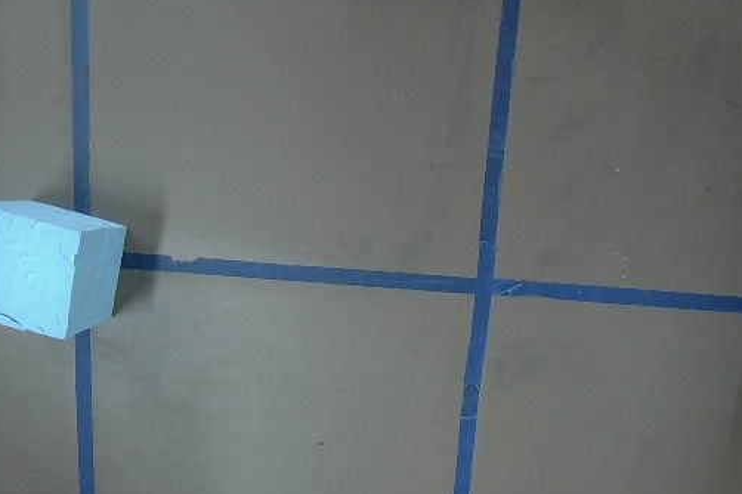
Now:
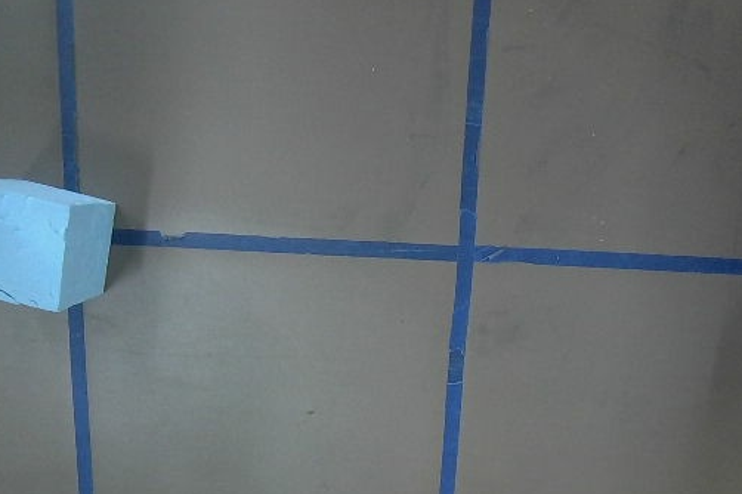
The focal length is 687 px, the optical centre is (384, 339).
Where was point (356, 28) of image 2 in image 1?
[378, 55]
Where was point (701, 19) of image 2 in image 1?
[731, 55]
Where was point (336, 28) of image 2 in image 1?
[357, 55]
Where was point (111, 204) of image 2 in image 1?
[122, 228]
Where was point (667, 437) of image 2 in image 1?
[684, 477]
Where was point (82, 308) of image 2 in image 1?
[89, 333]
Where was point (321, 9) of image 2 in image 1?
[342, 35]
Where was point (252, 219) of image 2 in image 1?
[265, 246]
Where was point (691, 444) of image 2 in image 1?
[708, 485]
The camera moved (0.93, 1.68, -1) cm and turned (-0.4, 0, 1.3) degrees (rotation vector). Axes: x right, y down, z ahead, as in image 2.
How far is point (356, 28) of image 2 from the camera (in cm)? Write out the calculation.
Same point in image 1: (378, 55)
Lens distortion: small
With the camera's turn undone = (378, 55) rotated by (0.4, 0, -1.3) degrees = (371, 50)
Disparity in y = 50 - 28 = 22 px
Pixels from centre = 50 - 339 = -289 px
Depth = (focal length * move down - pixels from centre * move ahead) / disparity = (687 * 1.68 - (-289) * (-1)) / 22 = (1154.16 - 289) / 22 = 865.16 / 22 = 39.3 cm
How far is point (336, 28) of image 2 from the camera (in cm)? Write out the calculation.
Same point in image 1: (357, 55)
Lens distortion: small
With the camera's turn undone = (357, 55) rotated by (0.4, 0, -1.3) degrees = (350, 50)
Disparity in y = 50 - 28 = 22 px
Pixels from centre = 50 - 339 = -289 px
Depth = (focal length * move down - pixels from centre * move ahead) / disparity = (687 * 1.68 - (-289) * (-1)) / 22 = (1154.16 - 289) / 22 = 865.16 / 22 = 39.3 cm
